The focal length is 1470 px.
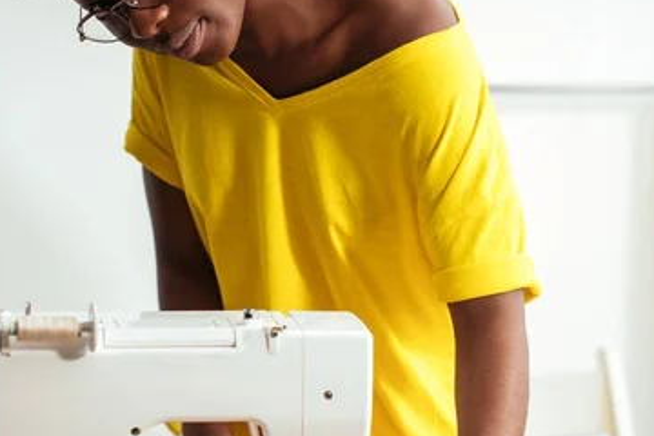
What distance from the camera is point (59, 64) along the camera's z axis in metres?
2.14

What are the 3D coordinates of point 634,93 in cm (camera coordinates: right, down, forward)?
(49, -20, 233)

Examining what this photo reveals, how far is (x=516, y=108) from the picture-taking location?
2.30 m

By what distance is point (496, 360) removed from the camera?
137cm

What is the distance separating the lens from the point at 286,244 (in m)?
1.54

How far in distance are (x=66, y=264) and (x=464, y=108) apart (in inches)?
36.2

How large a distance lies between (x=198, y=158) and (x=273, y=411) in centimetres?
41

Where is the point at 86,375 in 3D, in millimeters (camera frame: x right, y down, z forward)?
(-195, 127, 1181)

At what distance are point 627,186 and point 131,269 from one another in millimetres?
796

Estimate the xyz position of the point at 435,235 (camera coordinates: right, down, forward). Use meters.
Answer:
(0.10, 0.02, 1.40)

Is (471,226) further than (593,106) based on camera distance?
No

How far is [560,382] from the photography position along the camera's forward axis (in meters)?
2.27

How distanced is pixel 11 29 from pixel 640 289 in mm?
1055

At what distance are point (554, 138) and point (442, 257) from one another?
3.17ft

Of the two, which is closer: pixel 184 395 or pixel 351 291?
pixel 184 395

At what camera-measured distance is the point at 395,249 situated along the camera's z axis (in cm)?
151

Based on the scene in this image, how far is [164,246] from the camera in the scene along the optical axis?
1689 millimetres

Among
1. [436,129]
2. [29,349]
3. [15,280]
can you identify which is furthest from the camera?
[15,280]

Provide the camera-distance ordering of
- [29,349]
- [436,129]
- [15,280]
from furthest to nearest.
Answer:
[15,280] > [436,129] > [29,349]

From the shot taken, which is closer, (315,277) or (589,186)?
(315,277)

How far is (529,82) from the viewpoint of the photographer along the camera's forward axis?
2292mm

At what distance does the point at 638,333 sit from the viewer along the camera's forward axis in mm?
2351

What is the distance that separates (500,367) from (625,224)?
1.03 meters
